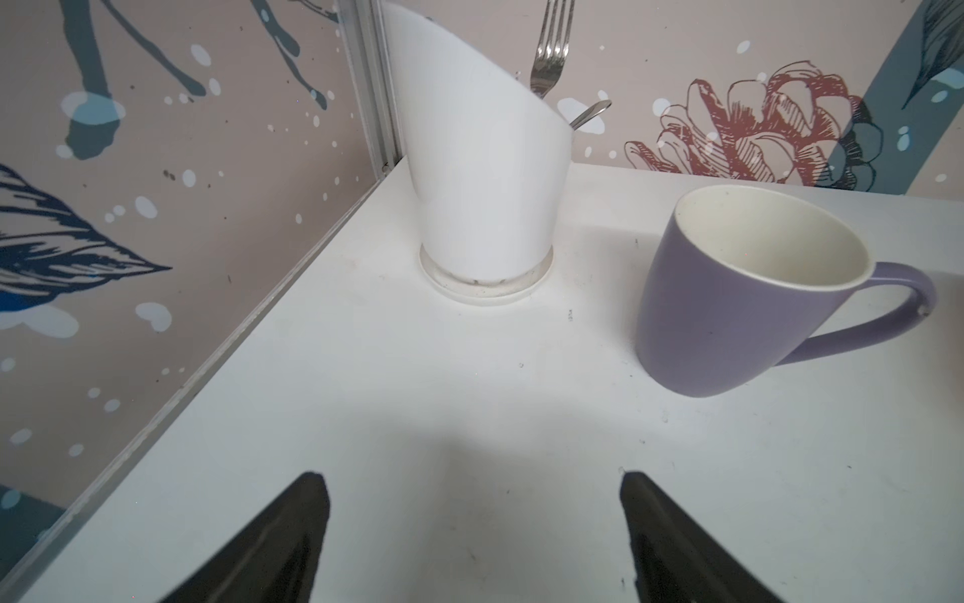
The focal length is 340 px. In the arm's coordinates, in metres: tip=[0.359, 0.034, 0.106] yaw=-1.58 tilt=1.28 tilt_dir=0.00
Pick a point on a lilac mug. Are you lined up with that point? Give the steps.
Lilac mug: at (728, 310)
Going straight down, the gripper lands at: (479, 562)
Error right in the picture ≈ 0.115 m
Error up in the picture ≈ 0.073 m
Picture right, in the arm's axes = (cos(yaw), sin(yaw)) = (cos(-1.58), sin(-1.58)) = (-0.009, -1.000)
Picture up, in the arm's axes = (-sin(yaw), cos(yaw)) = (1.000, -0.009)
Move = error right × picture right + error up × picture up = 0.115 × (-0.009, -1.000) + 0.073 × (1.000, -0.009) = (0.072, -0.116) m
Goal = tip + move = (0.359, 0.034) + (0.072, -0.116) = (0.431, -0.082) m
Distance to move = √(0.072² + (-0.116)²) = 0.137 m
Lined up (within 0.02 m)? 0.137 ≥ 0.02, so no
